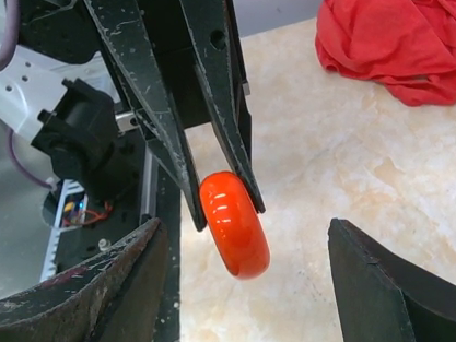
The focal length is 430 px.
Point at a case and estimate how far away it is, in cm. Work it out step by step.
Pixel: (235, 225)
Edge pixels: (215, 172), (254, 277)
Size in pixels = sqrt((254 - 215)^2 + (277 - 172)^2) = 112 px
Physical size: about 4.8 cm
Distance from the camera = focal length * physical size / size in pixels = 430 * 4.8 / 112 = 18.4 cm
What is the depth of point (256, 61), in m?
0.650
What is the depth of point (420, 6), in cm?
56.9
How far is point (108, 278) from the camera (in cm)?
9.2
